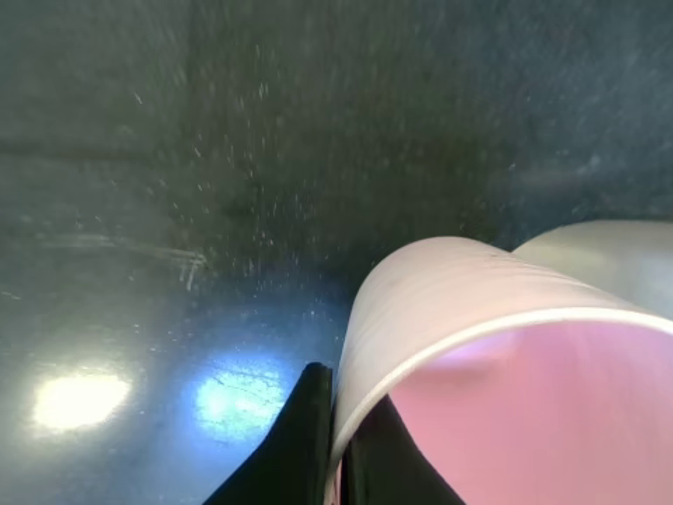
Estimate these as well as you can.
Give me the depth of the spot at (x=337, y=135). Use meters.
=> 0.173
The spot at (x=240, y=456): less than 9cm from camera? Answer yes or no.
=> no
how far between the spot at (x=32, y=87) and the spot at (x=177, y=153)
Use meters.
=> 0.051
